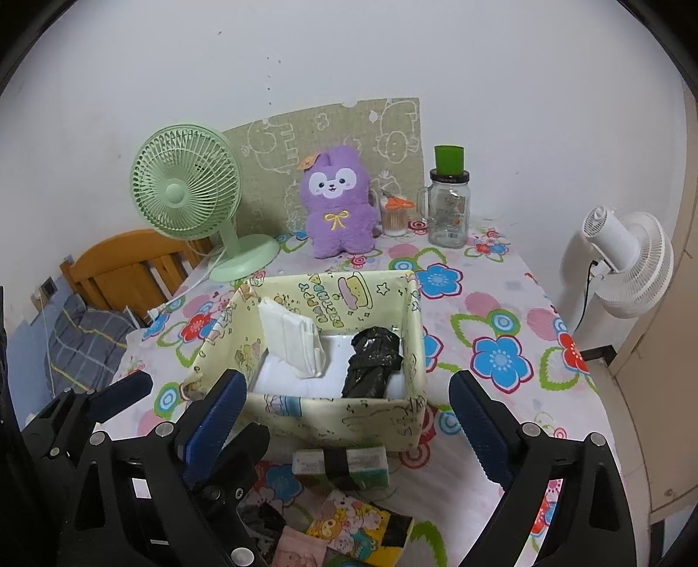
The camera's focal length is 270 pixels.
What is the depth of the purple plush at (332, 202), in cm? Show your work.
Real size ~ 12.2 cm
Endpoints: (305, 207), (368, 196)
Size in pixels = sqrt((368 - 305)**2 + (207 - 196)**2) = 64 px
Distance from the camera = focal length * real size / size in pixels = 270 * 12.2 / 64 = 51.5 cm
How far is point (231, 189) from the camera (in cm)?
39.1
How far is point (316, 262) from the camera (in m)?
0.507
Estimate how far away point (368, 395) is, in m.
0.232
